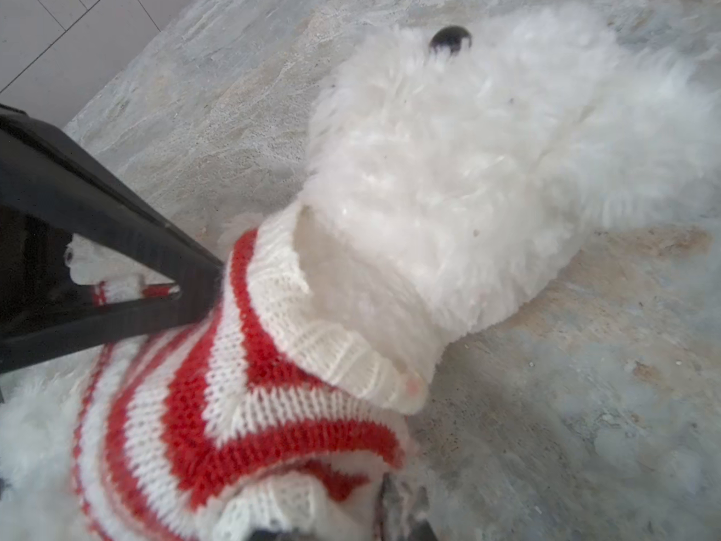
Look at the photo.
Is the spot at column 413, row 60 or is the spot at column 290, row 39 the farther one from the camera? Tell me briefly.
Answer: the spot at column 290, row 39
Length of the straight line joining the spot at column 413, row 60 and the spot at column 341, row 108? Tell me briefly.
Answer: That's roughly 0.028m.
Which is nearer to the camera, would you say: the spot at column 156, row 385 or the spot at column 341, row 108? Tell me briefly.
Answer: It's the spot at column 156, row 385.
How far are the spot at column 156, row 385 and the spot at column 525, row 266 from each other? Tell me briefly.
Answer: Close to 0.116m.
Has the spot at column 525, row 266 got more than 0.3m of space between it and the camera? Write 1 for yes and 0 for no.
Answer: 0
